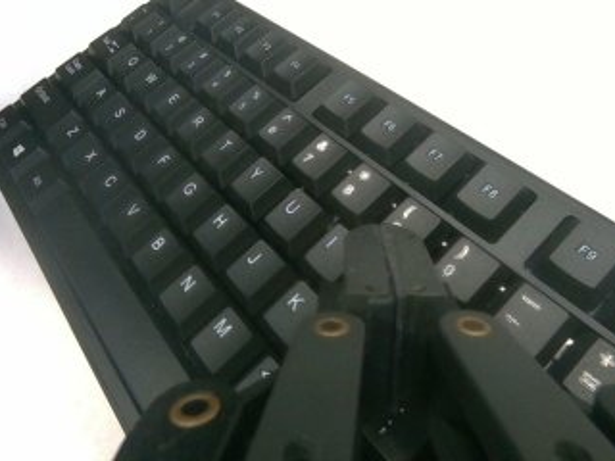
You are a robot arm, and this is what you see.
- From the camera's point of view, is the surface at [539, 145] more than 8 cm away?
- yes
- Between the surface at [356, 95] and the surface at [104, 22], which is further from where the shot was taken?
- the surface at [104, 22]
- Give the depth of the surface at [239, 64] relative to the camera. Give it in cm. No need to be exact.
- 17 cm
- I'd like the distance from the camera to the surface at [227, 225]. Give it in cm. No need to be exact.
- 13 cm
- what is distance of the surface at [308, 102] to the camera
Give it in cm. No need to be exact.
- 15 cm
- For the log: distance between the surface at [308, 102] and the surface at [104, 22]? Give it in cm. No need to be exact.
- 17 cm
